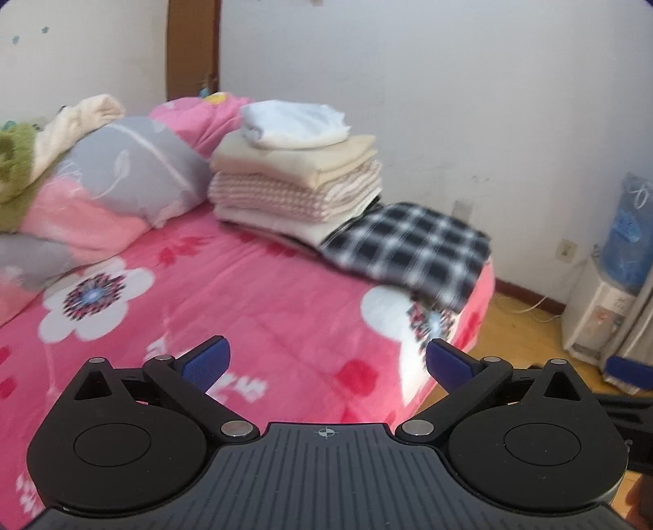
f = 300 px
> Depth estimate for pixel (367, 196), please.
Around 59.2 centimetres
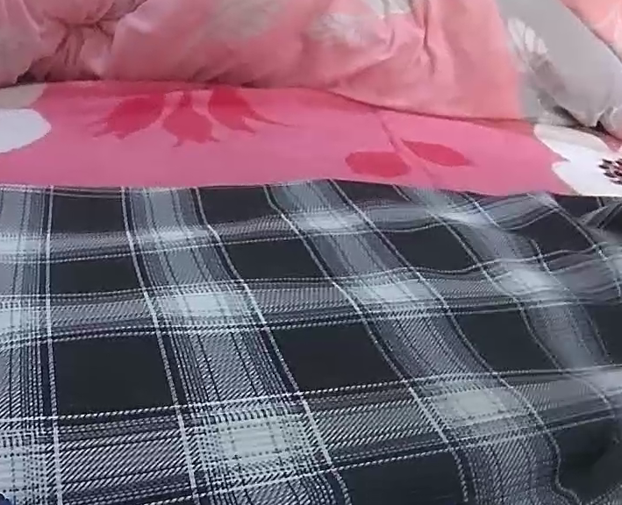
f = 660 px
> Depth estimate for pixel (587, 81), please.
Around 55.6 centimetres
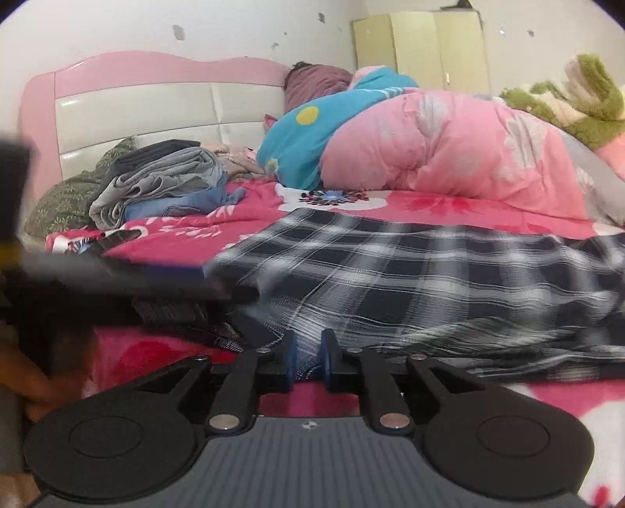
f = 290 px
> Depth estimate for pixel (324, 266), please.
Around 23.6 centimetres
